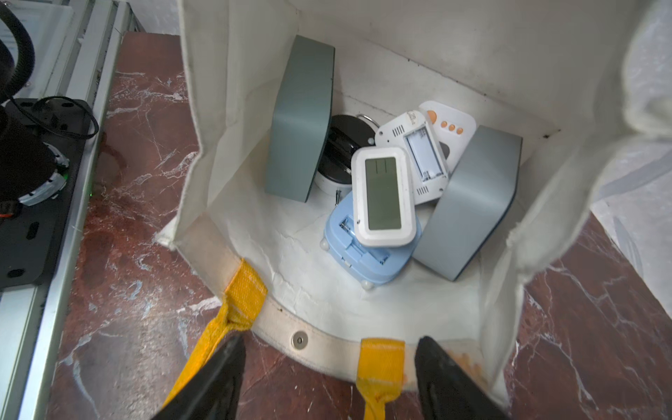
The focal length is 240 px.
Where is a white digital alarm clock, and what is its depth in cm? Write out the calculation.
Location: (383, 207)
Endpoints: (379, 147), (386, 246)
Span in pixels = √((386 − 379)² + (246 − 147)²) = 99 px
Actual span ≈ 8.7 cm
Depth = focal length × actual span / span in pixels = 240 × 8.7 / 99 = 21.1 cm
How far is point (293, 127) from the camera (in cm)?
17.9
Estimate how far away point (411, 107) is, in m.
0.269
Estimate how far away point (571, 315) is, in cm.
30.1
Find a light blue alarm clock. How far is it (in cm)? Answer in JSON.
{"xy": [374, 266], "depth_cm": 22.5}
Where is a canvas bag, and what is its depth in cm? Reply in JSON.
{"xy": [404, 58], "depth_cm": 23.4}
